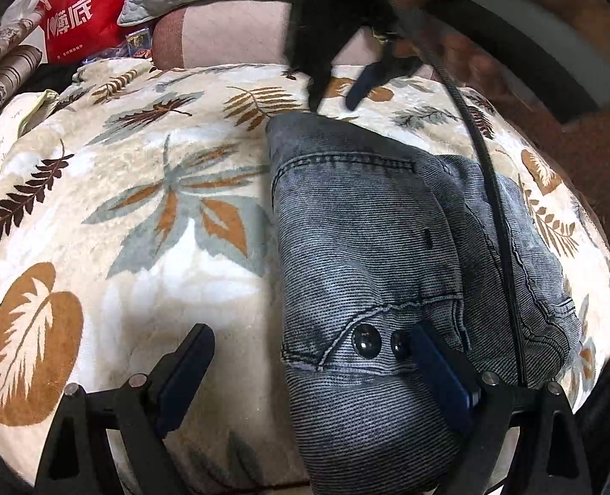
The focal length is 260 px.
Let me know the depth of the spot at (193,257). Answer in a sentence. The distance from the camera to the spot at (193,257) is 14.5 cm.
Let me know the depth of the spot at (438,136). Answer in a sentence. The distance from the camera to the spot at (438,136) is 28.5 cm.
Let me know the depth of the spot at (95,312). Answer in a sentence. The distance from the camera to the spot at (95,312) is 11.1 cm.
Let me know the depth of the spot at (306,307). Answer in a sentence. The distance from the camera to the spot at (306,307) is 10.1 cm.
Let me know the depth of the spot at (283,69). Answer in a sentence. The distance from the camera to the spot at (283,69) is 40.2 cm.
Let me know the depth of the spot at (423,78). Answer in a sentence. The distance from the camera to the spot at (423,78) is 50.8 cm.
